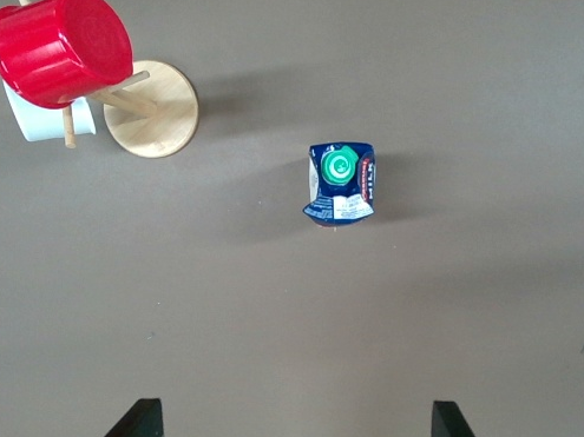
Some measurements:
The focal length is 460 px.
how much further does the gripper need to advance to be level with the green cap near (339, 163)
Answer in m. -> 0.263
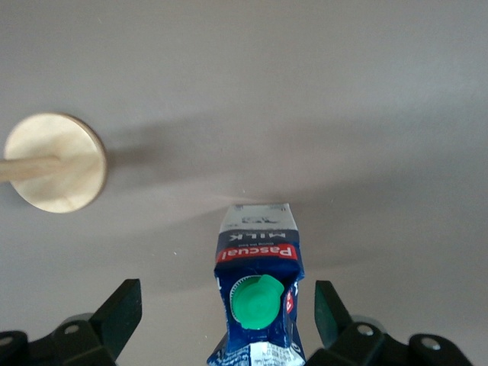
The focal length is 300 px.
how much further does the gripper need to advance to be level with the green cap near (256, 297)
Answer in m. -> 0.010
